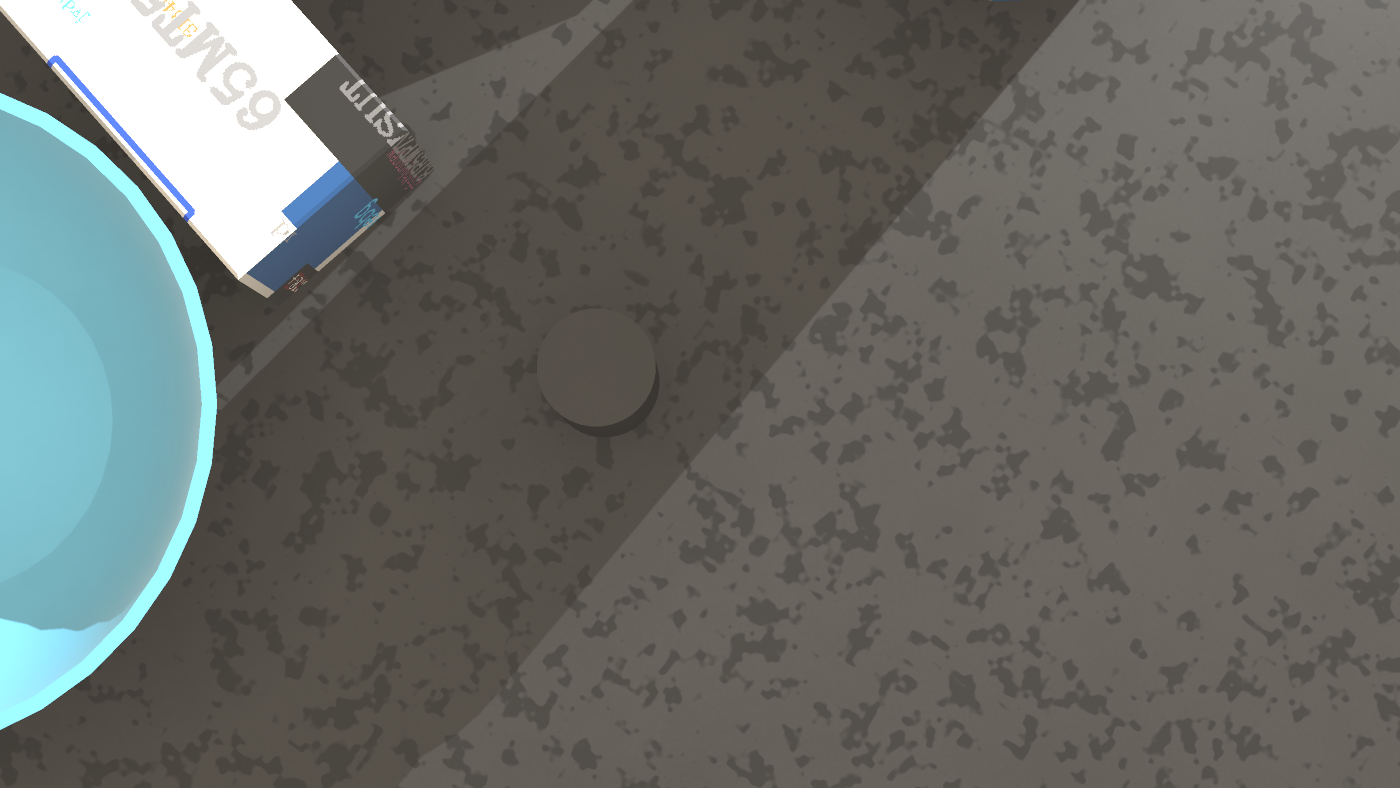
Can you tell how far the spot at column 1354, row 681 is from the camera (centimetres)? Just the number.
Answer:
41.2
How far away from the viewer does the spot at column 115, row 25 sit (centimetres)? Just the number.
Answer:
38.7
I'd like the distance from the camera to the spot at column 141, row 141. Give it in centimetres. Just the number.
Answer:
38.4
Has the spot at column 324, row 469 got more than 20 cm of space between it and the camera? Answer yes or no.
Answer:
Yes.
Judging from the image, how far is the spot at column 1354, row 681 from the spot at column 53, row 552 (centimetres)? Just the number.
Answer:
28.0
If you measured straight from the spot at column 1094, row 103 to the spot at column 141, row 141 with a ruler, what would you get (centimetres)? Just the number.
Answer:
20.3
